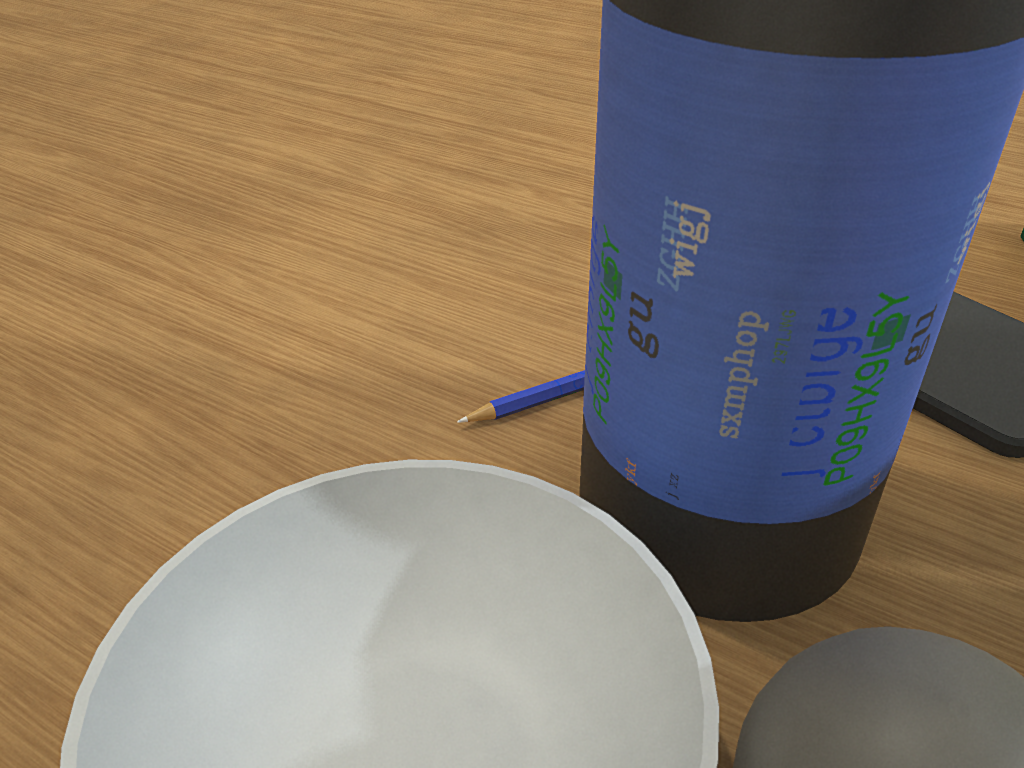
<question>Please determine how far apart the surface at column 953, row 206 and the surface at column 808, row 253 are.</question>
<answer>Roughly 3.1 cm in a straight line.</answer>
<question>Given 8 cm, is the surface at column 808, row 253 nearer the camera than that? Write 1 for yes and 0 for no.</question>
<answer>0</answer>
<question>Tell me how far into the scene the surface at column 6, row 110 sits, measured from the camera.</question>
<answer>Estimated at 55.5 cm.</answer>
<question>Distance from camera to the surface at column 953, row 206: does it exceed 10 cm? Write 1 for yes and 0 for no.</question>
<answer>1</answer>
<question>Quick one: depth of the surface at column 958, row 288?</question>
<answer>It's about 37.9 cm away.</answer>
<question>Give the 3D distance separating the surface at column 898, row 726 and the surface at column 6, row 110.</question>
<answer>~60.1 cm</answer>
